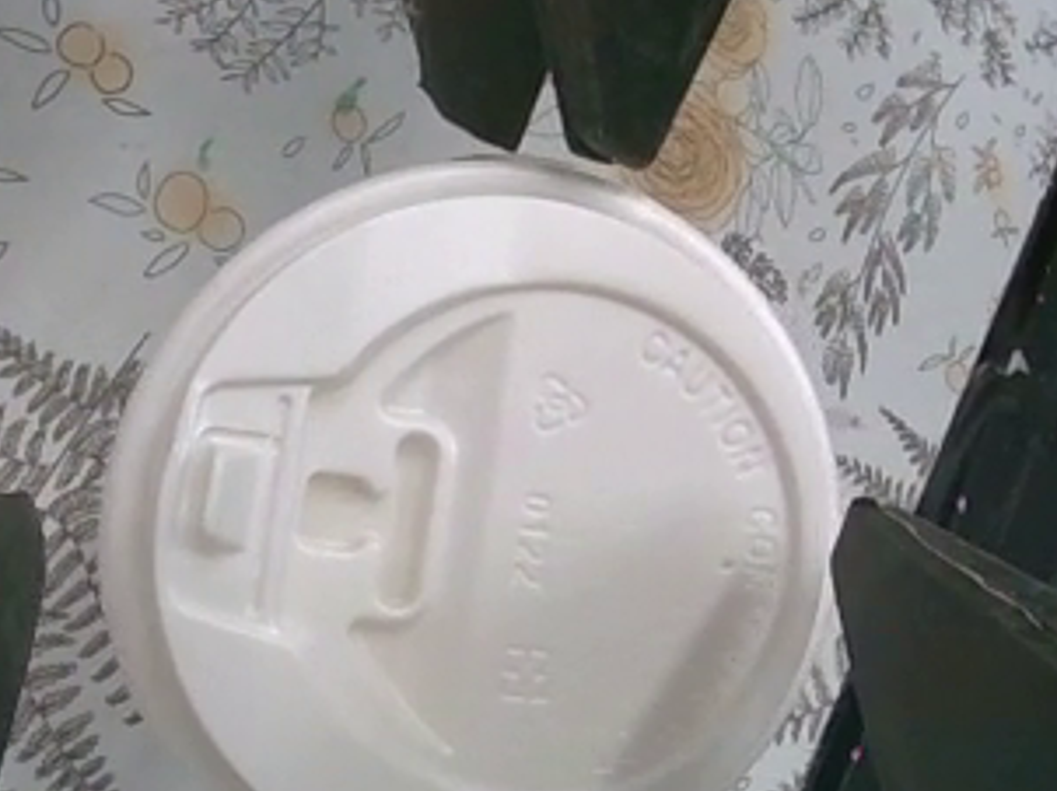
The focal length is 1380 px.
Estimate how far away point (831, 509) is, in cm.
15.7
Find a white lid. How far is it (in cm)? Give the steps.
Position in the image: (474, 484)
Endpoints: (168, 333), (778, 711)
Size in the image = sqrt((778 - 168)^2 + (711 - 333)^2) = 718 px
Real size ≈ 7.9 cm
Distance = focal length * real size / size in the image = 1380 * 7.9 / 718 = 15.2 cm
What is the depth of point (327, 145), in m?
0.30
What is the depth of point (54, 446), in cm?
26.0
